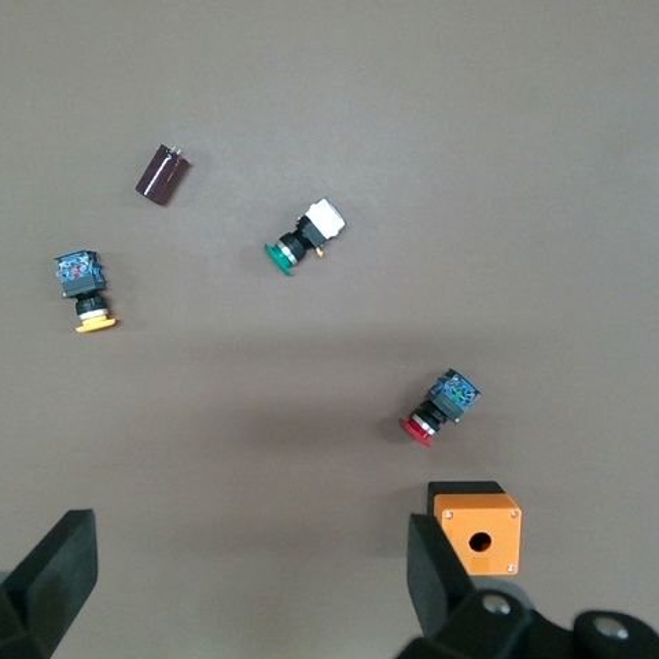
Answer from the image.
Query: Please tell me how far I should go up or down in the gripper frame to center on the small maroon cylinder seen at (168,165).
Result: 17.8 cm up
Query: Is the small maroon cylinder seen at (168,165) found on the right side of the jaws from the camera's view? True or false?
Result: False
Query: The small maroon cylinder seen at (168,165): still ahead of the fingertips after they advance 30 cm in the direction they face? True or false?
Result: True
